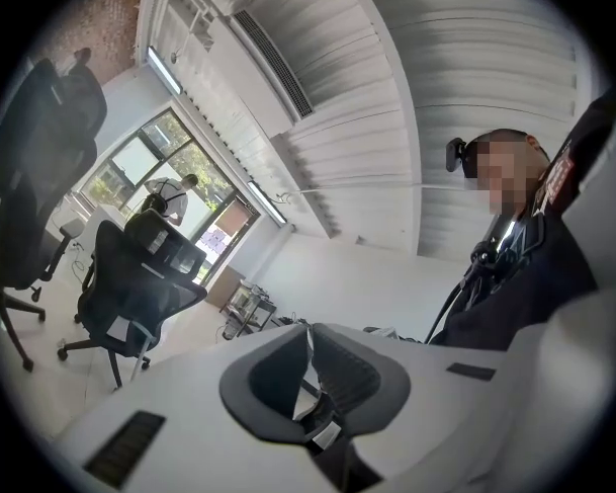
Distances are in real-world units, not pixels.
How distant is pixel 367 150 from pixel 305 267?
346.8 cm

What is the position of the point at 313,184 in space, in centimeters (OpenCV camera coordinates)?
(11.1, -144.9, 338.6)

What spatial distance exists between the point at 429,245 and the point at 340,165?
2.62 metres

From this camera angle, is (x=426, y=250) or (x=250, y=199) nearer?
(x=426, y=250)

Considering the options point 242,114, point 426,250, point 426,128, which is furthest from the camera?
point 426,250

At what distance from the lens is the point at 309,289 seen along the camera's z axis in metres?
4.10

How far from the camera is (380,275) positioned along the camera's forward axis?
337.1 cm

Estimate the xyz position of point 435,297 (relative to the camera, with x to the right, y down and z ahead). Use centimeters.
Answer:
(267.2, 108.7, 251.0)

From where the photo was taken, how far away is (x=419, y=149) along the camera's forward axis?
55.77 inches

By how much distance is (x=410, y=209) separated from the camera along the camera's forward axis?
2457mm

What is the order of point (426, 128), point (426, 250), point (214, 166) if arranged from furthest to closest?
point (214, 166) → point (426, 250) → point (426, 128)

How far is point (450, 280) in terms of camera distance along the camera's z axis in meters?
2.48

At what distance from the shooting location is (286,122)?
187.1 cm

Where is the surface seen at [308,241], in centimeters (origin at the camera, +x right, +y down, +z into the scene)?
(-0.1, -17.4, 513.6)

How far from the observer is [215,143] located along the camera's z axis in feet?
11.28

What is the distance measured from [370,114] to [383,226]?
232.6 cm

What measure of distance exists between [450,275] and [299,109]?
4211 millimetres

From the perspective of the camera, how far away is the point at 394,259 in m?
3.41

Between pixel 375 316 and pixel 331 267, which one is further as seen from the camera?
pixel 331 267

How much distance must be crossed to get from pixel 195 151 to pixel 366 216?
16.970 ft

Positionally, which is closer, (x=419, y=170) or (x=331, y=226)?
(x=419, y=170)

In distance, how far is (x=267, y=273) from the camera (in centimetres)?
516.7

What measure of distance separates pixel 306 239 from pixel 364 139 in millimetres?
3693
